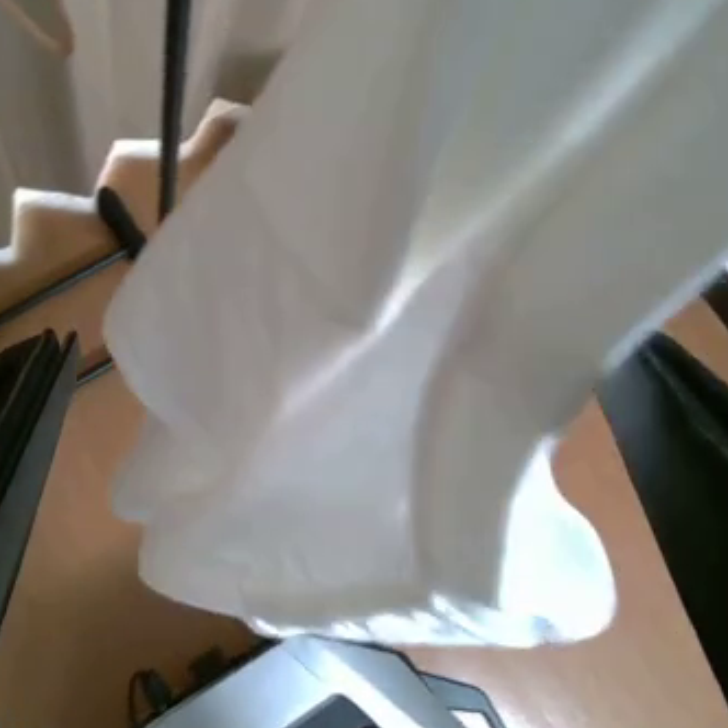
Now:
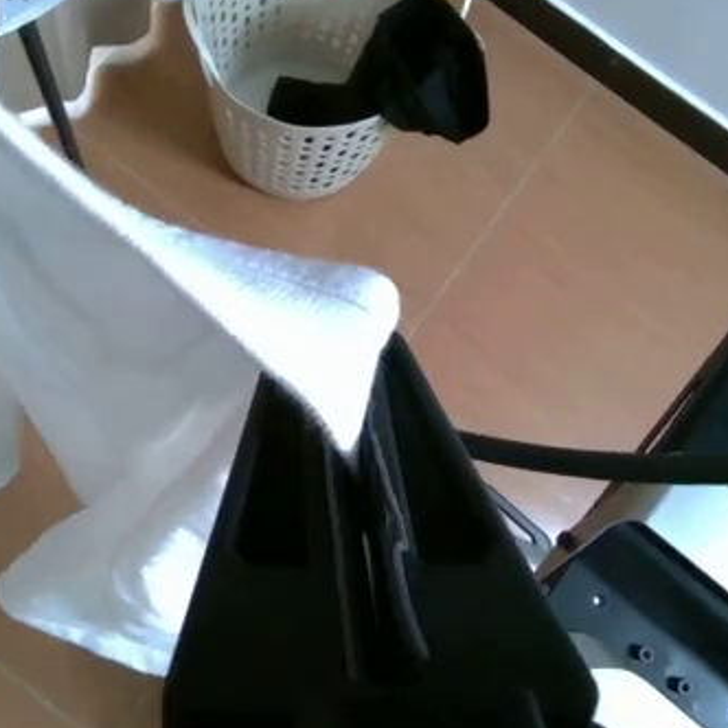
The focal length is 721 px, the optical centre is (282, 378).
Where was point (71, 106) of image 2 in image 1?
[183, 147]
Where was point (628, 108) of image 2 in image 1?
[720, 325]
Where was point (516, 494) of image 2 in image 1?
[506, 701]
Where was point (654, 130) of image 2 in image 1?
out of view
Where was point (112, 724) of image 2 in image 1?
out of view
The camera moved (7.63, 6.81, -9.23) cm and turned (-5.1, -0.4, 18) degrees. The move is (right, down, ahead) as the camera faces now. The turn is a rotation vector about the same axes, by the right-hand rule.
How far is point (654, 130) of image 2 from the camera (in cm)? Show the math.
In image 1: out of view, so can't triangulate
Estimated depth ~ 154.2 cm
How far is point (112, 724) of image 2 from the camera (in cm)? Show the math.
In image 1: out of view, so can't triangulate
Estimated depth ~ 118.8 cm
